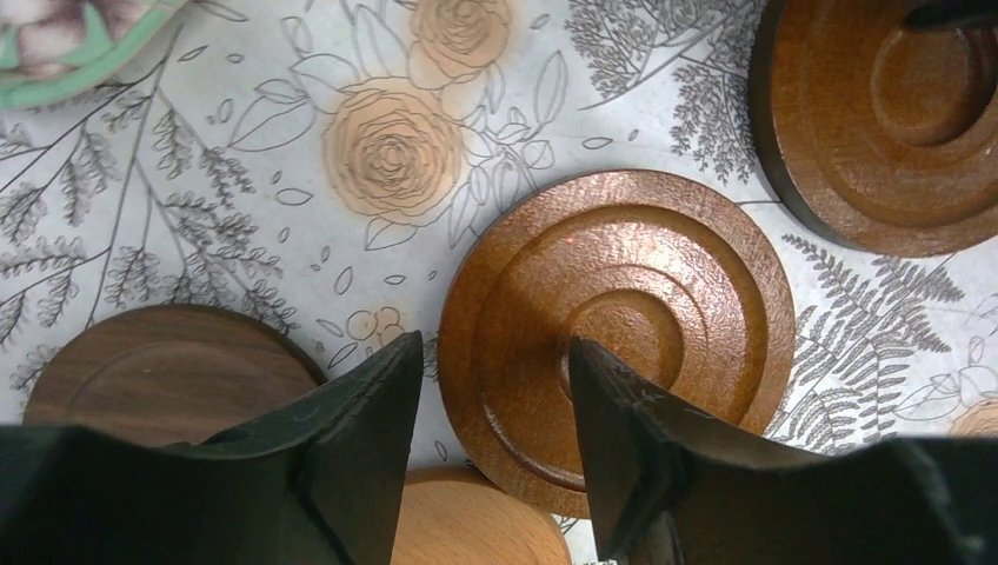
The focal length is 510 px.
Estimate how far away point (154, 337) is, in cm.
14.2
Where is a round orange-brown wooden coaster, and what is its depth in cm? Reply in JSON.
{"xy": [875, 105], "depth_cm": 15.0}
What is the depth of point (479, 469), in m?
0.166
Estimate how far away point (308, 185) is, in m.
0.144
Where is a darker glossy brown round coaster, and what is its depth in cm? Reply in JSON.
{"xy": [625, 261], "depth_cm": 14.9}
